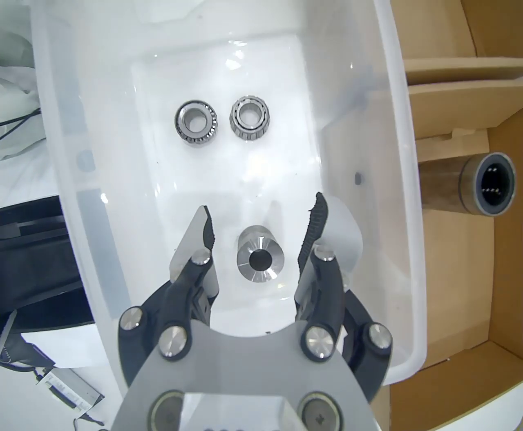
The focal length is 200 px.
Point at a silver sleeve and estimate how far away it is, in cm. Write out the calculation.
Position in the image: (260, 259)
Edge pixels: (237, 254), (283, 254)
Size in pixels = 283 - 237 = 46 px
True size ≈ 3.7 cm
Distance = focal length · true size / size in pixels = 200 · 3.7 / 46 = 16.1 cm
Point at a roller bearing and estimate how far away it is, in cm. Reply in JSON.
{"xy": [196, 122], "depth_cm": 18.5}
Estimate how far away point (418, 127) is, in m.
0.169
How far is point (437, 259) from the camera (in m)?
0.211
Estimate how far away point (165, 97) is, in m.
0.185
